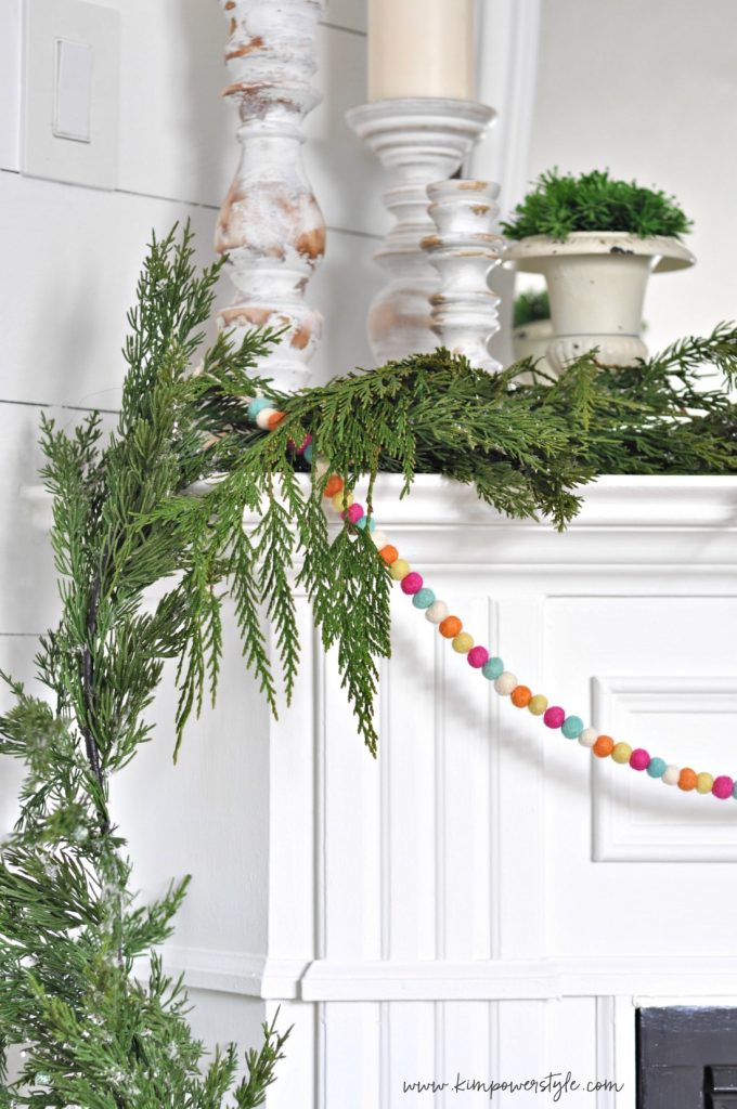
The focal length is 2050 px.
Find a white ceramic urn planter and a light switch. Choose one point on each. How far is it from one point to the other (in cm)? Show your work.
White ceramic urn planter: at (596, 288), depth ≈ 144.2 cm
Light switch: at (73, 90), depth ≈ 141.0 cm
Gap in the image plane ≈ 38.7 cm
Depth gap = 144.2 - 141.0 = 3.2 cm
Straight-line distance = √(gap in the image plane² + depth gap²) = √(38.7² + 3.2²) = 38.8 cm
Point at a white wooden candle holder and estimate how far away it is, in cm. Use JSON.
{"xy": [414, 168], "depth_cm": 144.6}
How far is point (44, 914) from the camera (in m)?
1.200
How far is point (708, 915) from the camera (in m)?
1.269
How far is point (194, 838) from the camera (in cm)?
129.5
